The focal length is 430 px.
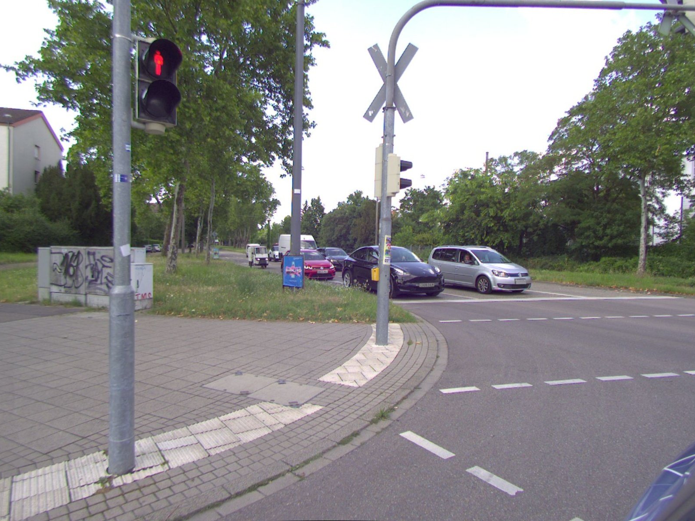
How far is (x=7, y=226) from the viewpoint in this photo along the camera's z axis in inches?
1319

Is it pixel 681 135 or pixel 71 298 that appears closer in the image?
pixel 71 298

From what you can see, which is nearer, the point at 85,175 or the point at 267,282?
the point at 267,282

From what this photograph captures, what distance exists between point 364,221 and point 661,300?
185 ft

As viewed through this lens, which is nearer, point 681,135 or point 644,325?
point 644,325

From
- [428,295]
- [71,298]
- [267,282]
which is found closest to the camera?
[71,298]

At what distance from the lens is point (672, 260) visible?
28454mm

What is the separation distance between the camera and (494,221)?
1433 inches

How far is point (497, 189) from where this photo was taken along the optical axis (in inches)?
1526

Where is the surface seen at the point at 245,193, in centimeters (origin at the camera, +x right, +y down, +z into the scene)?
(-1042, -658, 4341)

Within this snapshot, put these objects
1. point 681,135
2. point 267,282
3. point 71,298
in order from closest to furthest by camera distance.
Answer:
1. point 71,298
2. point 267,282
3. point 681,135

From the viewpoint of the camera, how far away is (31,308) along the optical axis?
9.65 meters

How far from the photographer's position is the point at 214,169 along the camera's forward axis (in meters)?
22.3

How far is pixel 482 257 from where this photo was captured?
55.0ft

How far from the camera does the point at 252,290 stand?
13343 mm

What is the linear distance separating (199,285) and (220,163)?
364 inches

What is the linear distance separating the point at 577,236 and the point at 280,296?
32532mm

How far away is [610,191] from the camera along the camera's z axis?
33369 millimetres

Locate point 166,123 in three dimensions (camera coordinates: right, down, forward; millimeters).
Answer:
(-1307, -950, 3050)

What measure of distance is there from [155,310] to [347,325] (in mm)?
4433

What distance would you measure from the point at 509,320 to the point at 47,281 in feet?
36.5

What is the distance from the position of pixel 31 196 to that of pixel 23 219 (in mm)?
4668

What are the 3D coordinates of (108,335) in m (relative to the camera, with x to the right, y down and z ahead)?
(-4.03, 1.22, 7.15)
